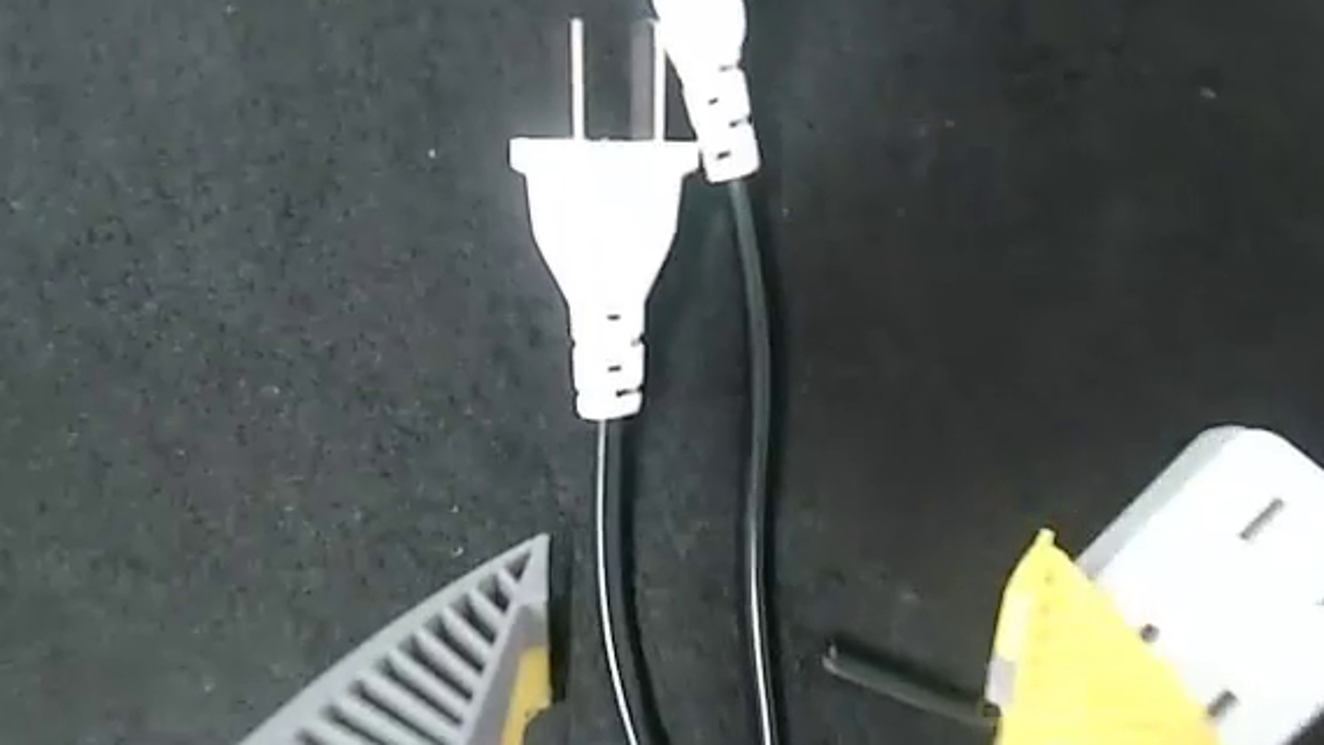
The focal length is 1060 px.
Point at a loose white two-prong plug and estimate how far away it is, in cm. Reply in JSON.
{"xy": [596, 231], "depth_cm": 13.6}
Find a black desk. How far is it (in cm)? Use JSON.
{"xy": [175, 213], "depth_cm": 15.0}
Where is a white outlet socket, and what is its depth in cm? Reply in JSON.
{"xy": [1257, 557], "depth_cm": 13.2}
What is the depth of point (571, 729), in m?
0.16
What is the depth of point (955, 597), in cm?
15.0
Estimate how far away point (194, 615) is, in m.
0.16
